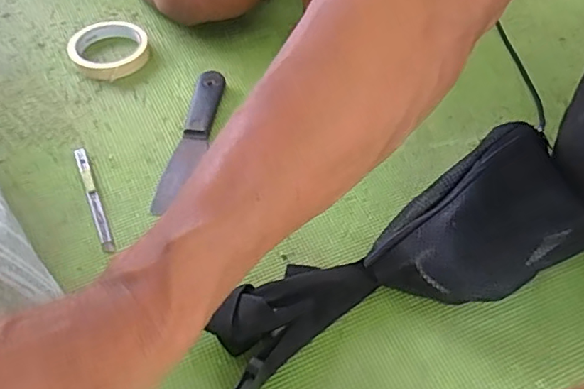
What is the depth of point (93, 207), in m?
0.55
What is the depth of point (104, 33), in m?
0.67
